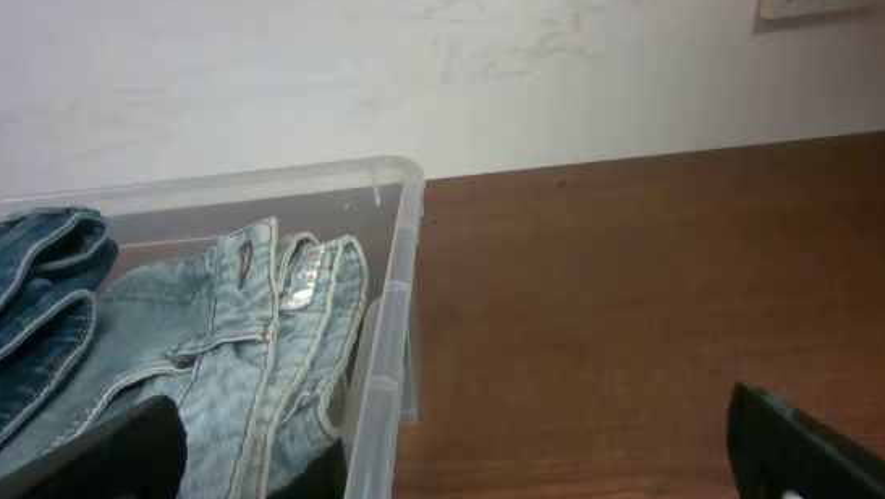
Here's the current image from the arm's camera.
What is the depth gap between the gripper fingertips and the denim at (13, 271), along the approach direction only? (Unit: m) A rough figure will do. Digits only.

0.14

To center the gripper on the denim at (13, 271), go left or right?

left

